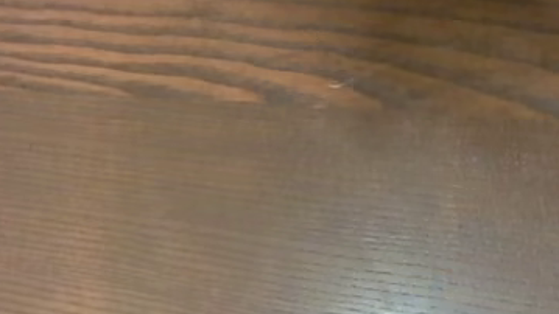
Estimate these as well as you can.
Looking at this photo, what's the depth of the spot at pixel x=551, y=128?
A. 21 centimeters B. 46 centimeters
A
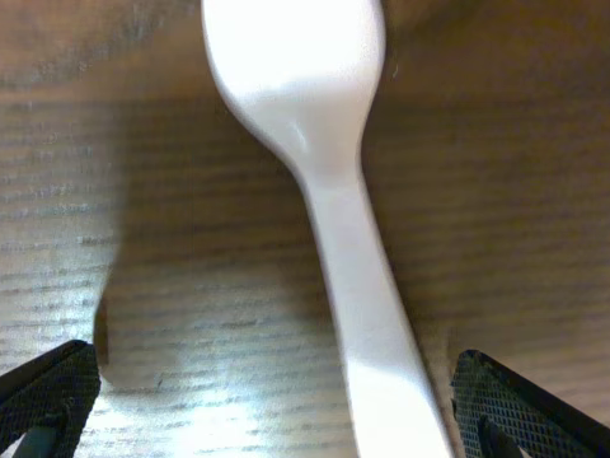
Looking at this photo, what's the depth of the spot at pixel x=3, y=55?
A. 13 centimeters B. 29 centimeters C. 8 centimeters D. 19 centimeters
C
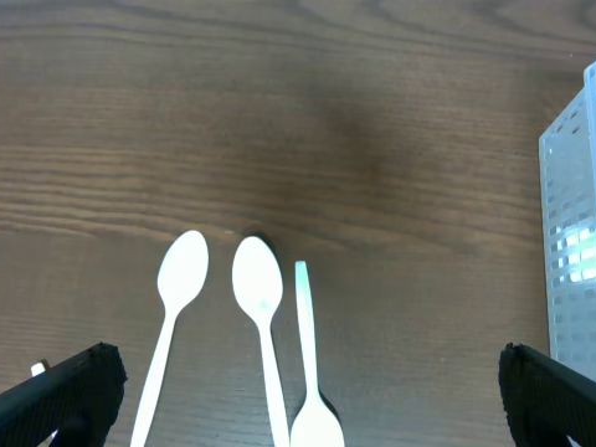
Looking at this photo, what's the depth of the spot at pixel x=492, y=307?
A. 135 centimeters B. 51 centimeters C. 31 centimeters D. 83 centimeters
C
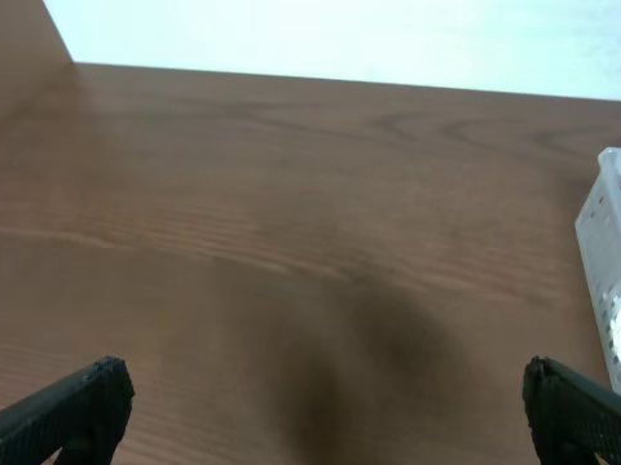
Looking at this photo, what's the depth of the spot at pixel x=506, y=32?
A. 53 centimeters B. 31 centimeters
A
